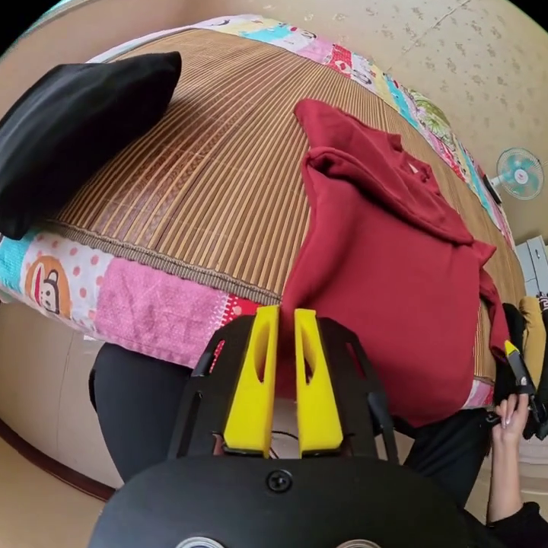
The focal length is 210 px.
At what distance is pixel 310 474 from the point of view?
3.9cm

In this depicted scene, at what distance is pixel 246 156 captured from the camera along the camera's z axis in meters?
0.308

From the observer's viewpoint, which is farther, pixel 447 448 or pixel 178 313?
pixel 447 448

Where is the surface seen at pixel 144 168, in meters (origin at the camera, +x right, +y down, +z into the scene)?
(-0.172, -0.148, 0.248)

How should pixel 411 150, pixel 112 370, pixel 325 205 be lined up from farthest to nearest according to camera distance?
1. pixel 411 150
2. pixel 325 205
3. pixel 112 370

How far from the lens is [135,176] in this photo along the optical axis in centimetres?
24.0

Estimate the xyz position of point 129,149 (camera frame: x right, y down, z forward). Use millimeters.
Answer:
(-209, -189, 250)

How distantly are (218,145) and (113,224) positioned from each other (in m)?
0.188

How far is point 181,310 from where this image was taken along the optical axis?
205 mm

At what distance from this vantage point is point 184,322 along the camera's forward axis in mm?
204

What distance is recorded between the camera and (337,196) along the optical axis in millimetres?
289

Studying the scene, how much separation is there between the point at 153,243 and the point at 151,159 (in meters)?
0.140

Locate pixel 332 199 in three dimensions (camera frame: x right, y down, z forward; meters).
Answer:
(0.078, -0.103, 0.284)

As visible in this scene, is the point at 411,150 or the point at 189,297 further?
the point at 411,150

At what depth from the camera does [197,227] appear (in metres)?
0.241

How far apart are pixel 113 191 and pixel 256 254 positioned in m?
0.204

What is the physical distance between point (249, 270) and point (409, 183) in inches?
15.15

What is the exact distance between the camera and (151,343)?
0.645ft

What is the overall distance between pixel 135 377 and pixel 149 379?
0.62 inches

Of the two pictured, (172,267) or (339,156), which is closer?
(172,267)

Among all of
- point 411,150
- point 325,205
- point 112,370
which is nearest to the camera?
point 112,370

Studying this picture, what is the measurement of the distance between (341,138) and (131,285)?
0.376 m

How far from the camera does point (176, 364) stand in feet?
0.702
